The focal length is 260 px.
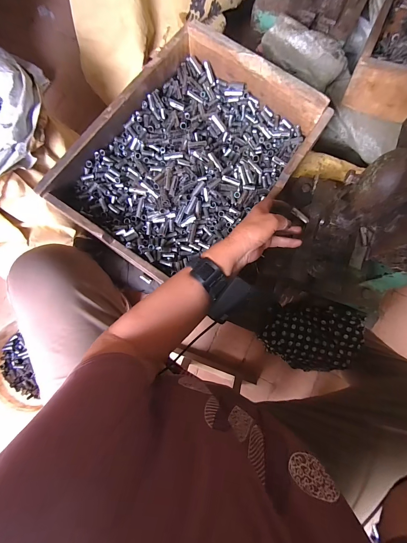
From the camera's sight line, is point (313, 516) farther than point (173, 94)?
No

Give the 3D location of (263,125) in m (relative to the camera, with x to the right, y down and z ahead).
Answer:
(0.126, -0.307, 0.555)

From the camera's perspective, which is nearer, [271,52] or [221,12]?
[271,52]

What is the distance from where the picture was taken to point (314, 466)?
319mm

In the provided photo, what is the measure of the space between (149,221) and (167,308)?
22.3 centimetres

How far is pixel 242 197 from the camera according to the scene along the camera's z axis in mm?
529

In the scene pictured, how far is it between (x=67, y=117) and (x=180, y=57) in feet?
2.552

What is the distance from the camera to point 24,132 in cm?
50.9

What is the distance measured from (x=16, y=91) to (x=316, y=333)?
73.3cm

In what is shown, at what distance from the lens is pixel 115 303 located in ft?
1.668

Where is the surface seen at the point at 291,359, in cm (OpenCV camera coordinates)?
(17.4, 17.4, 52.2)

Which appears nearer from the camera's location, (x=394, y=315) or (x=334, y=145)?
(x=334, y=145)

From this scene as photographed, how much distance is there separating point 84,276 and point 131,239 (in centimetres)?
10.9

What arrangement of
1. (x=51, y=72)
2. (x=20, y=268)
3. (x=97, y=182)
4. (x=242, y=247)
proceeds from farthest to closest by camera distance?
(x=51, y=72) > (x=97, y=182) > (x=20, y=268) > (x=242, y=247)

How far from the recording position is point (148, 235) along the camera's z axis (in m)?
0.517

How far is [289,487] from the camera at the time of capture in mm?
276

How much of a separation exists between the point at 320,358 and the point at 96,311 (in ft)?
1.399

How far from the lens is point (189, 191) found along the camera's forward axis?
0.519 metres

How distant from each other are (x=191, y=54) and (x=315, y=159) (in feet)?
1.113

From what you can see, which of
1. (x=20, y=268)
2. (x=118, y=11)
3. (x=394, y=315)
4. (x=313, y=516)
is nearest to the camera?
(x=313, y=516)

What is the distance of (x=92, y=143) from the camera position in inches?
19.84

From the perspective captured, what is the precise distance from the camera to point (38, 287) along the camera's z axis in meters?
0.424

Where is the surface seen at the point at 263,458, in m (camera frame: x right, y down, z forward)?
(0.069, 0.214, 0.303)
